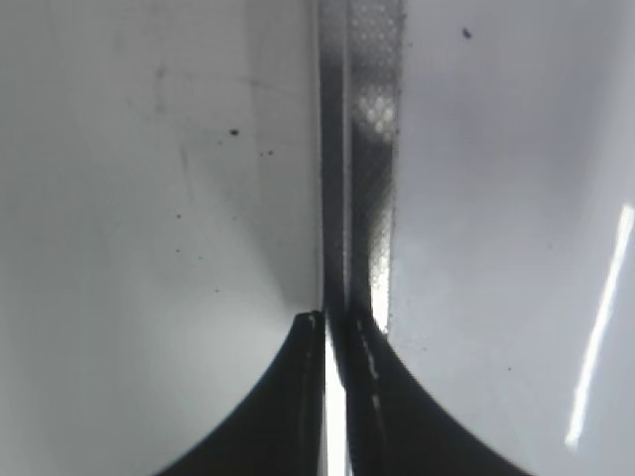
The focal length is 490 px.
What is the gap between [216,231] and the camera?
0.113m

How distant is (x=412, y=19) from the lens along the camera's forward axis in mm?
91

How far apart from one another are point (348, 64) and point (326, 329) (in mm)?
63

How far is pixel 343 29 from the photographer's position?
0.305ft

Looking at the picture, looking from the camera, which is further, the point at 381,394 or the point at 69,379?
the point at 69,379

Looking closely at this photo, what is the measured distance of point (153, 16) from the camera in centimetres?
9.2

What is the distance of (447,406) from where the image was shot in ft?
0.444

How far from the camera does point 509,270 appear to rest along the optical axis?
119 mm

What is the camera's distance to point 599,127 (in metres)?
0.105

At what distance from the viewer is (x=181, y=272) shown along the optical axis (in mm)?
117

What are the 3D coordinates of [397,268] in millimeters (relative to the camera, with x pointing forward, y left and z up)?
(117, -19, -11)

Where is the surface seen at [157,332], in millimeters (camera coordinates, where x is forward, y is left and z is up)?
(124, 40, -28)

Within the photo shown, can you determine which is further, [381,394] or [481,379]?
[481,379]

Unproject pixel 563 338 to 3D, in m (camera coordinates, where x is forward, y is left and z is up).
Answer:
(0.129, -0.064, -0.031)

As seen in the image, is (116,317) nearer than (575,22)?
No

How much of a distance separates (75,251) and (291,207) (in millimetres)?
51

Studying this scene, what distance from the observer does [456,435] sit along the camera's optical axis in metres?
0.070

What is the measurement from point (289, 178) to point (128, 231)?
0.039 metres

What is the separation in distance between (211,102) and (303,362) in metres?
0.055

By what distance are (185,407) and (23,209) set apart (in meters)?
0.065

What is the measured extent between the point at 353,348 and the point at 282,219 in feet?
0.110
